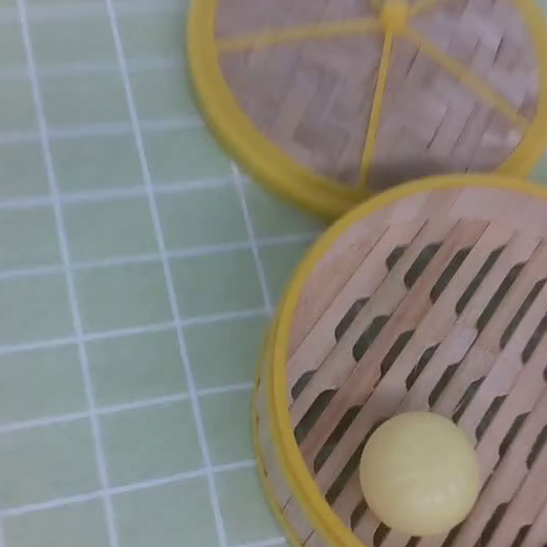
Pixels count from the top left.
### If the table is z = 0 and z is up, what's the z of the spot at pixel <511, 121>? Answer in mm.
24

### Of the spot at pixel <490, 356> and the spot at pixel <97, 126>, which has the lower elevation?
spot at pixel <97, 126>

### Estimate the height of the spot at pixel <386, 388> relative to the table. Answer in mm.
30

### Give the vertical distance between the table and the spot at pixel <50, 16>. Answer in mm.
0

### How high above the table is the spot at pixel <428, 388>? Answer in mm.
29

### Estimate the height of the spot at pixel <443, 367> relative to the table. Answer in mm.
29

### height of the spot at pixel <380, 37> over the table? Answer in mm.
40

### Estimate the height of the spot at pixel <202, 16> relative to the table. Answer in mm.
20

